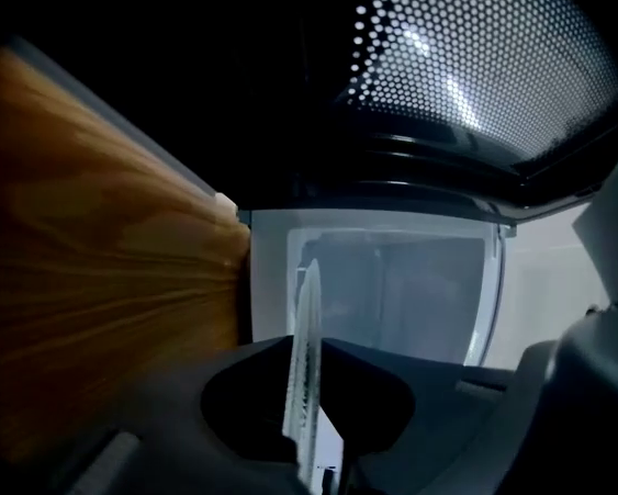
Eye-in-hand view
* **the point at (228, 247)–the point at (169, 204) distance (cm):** 5.8
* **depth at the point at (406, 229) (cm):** 12.4
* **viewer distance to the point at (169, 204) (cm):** 6.2
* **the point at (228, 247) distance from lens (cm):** 11.6
